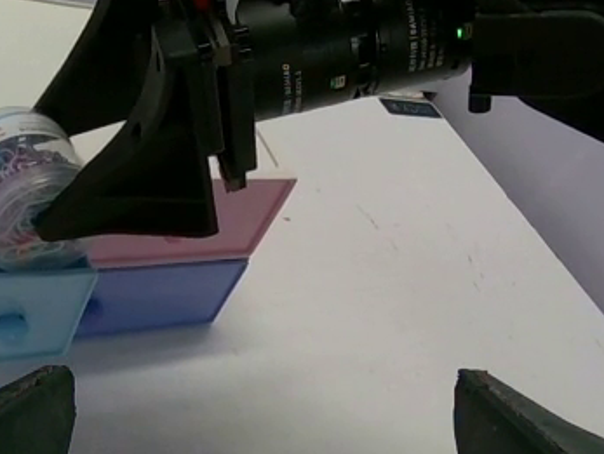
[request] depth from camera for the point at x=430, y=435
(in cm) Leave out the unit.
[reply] 57
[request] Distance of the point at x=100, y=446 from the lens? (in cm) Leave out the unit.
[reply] 43
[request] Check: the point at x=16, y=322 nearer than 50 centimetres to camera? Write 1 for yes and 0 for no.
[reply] 1
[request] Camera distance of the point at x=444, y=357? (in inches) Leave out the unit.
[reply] 26
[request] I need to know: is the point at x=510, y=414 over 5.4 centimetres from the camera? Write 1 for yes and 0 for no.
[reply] 1
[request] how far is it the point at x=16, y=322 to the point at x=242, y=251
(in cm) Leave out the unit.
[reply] 18
